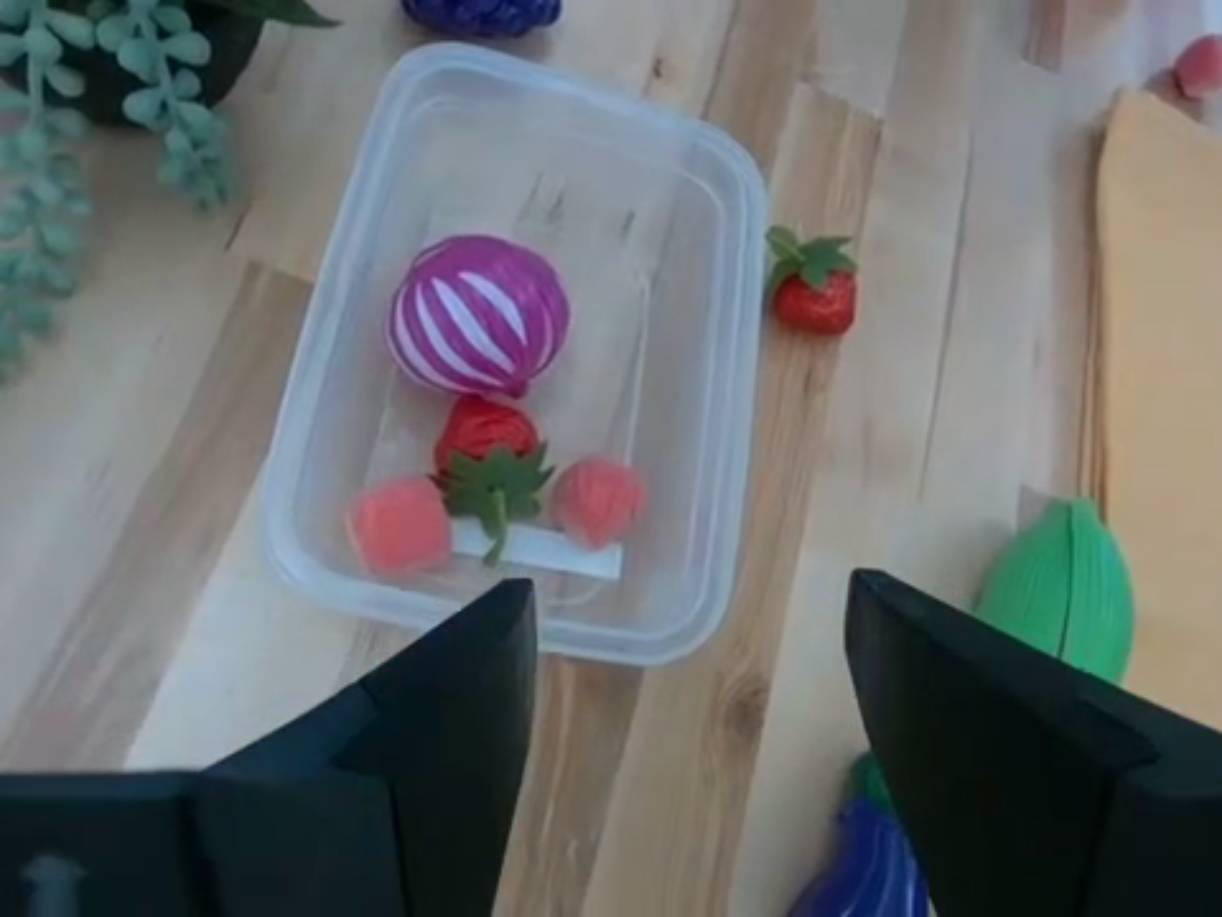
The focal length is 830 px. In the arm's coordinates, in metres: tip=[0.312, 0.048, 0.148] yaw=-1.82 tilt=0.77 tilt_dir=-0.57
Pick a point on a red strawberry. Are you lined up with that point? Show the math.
Red strawberry: at (487, 439)
Spot straight below the gripper: (499, 711)
Offset right in the picture ≈ -0.013 m
Offset up in the picture ≈ 0.071 m
Picture right, in the arm's axes = (cos(yaw), sin(yaw)) = (cos(-1.82), sin(-1.82)) = (-0.247, -0.969)
Picture up, in the arm's axes = (-sin(yaw), cos(yaw)) = (0.969, -0.247)
Move = offset right * picture right + offset up * picture up = -0.013 * (-0.247, -0.969) + 0.071 * (0.969, -0.247) = (0.072, -0.005) m
Goal = tip + move = (0.312, 0.048) + (0.072, -0.005) = (0.384, 0.043) m
Distance to move = sqrt(0.072^2 + (-0.005)^2) = 0.072 m
Lined up (within 0.02 m)? 0.072 >= 0.02, so no
